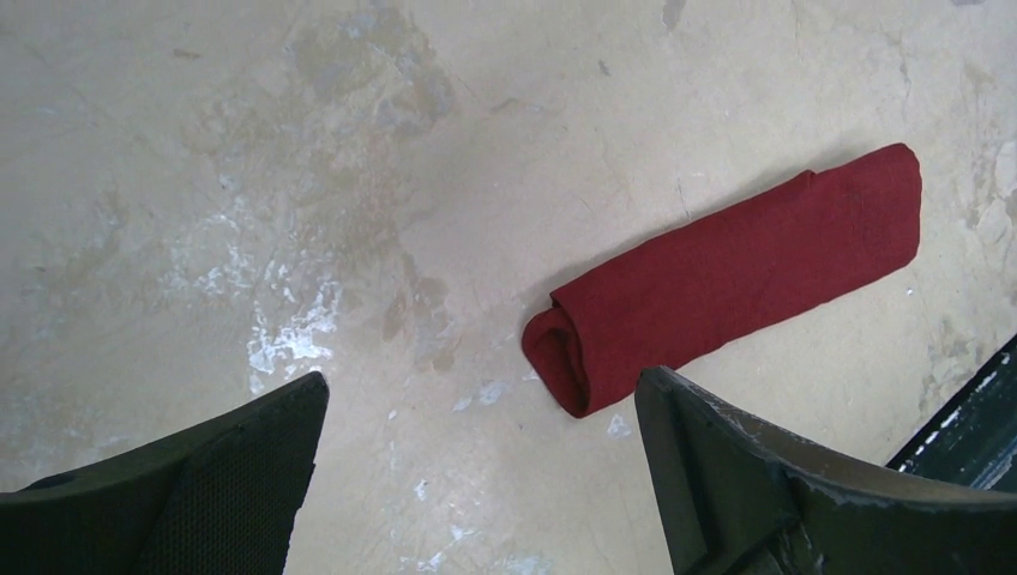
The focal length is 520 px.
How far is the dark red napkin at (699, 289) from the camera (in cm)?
34.3
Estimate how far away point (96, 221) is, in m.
0.27
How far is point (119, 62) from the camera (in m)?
0.27
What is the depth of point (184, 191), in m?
0.28
